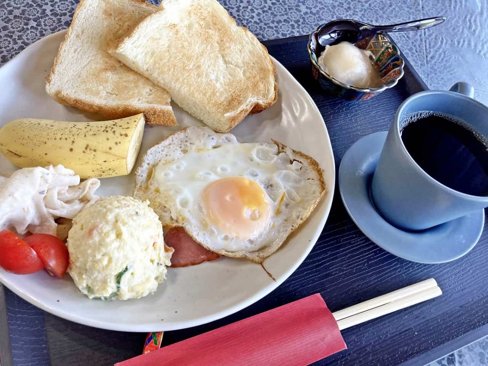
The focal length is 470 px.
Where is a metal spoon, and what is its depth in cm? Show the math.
Location: (367, 29)
Opposite edges: (317, 35), (445, 19)
Apparent span = √((445 - 317)² + (35 - 19)²) = 129 px
Real span ≈ 11.7 cm
Depth = focal length · real span / apparent span = 470 · 11.7 / 129 = 42.6 cm
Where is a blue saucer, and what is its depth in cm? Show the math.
Location: (388, 234)
Opposite edges: (339, 167), (458, 257)
Apparent span = √((458 - 339)² + (257 - 167)²) = 149 px
Real span ≈ 10.8 cm
Depth = focal length · real span / apparent span = 470 · 10.8 / 149 = 34.1 cm
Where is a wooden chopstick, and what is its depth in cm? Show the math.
Location: (388, 306)
Opposite edges: (337, 321), (437, 286)
Apparent span = √((437 - 337)² + (321 - 286)²) = 106 px
Real span ≈ 7.2 cm
Depth = focal length · real span / apparent span = 470 · 7.2 / 106 = 31.9 cm
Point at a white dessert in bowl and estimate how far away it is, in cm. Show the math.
Location: (349, 65)
Opposite edges: (322, 51), (380, 80)
Apparent span = √((380 - 322)² + (80 - 51)²) = 65 px
Real span ≈ 5.7 cm
Depth = focal length · real span / apparent span = 470 · 5.7 / 65 = 41.2 cm
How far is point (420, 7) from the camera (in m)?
0.574
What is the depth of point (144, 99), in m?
0.382
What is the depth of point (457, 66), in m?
0.519
